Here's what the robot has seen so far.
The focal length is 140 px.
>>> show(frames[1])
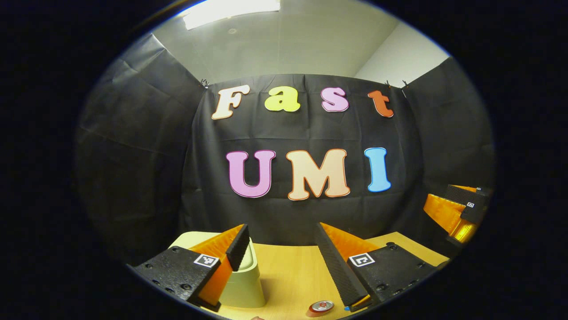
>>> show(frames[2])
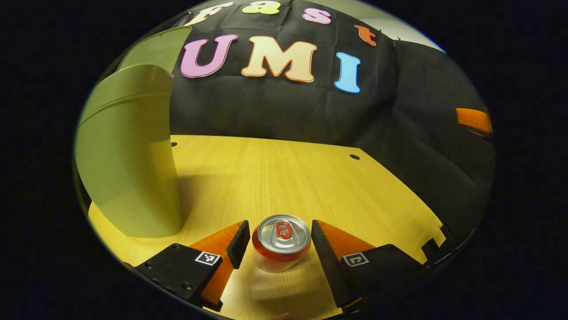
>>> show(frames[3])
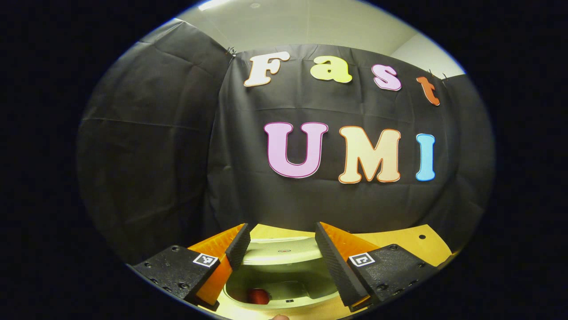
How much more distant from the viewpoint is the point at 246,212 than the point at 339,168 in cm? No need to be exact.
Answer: 17 centimetres.
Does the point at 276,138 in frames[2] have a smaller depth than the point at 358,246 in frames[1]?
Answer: No.
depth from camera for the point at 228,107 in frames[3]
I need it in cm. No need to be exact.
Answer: 74 centimetres.
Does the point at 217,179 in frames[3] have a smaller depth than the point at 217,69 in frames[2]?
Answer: No.
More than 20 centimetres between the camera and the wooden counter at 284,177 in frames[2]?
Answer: Yes.
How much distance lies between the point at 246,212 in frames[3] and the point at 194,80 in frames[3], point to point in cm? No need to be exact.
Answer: 89 centimetres.
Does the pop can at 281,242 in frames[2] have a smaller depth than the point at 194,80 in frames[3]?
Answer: Yes.
